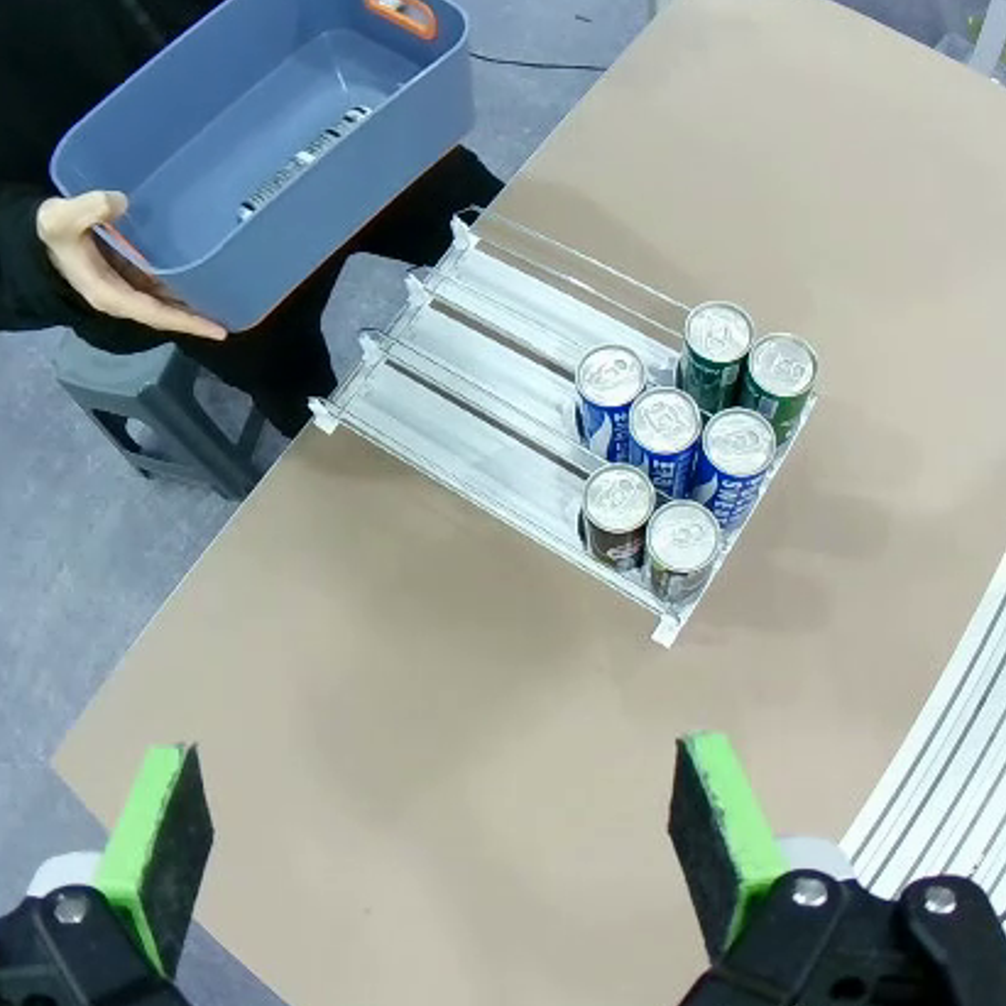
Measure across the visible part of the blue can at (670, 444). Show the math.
Actual size ≈ 4.9 cm
Edge pixels: (630, 444), (698, 444)
Size in pixels = 698 − 630 = 68 px
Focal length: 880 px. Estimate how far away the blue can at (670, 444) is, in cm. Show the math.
Depth = focal length × actual size / size in pixels = 880 × 4.9 / 68 = 63.4 cm
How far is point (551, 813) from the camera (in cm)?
66.6
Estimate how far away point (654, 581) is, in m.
0.66
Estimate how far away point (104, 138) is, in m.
0.60
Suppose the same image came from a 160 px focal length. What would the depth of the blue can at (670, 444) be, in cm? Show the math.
Depth = focal length × actual size / size in pixels = 160 × 4.9 / 68 = 11.5 cm
